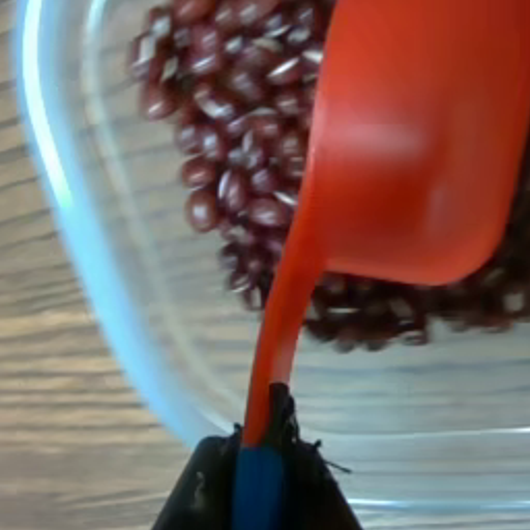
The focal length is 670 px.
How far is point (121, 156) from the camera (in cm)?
11.0
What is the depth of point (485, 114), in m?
0.095
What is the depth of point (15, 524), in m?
0.256
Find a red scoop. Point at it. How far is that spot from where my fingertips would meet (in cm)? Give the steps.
Where the fingertips would meet: at (274, 476), depth ≈ 9.5 cm
Red scoop: at (439, 15), depth ≈ 9.4 cm
Ahead = object depth - fingertip depth = 9.4 - 9.5 = -0.1 cm
Right of the fingertips ≈ 2.3 cm
Down from the fingertips ≈ -6.5 cm
Total distance = √(ahead² + right² + down²) = √((-0.1)² + 2.3² + (-6.5)²) = 6.9 cm
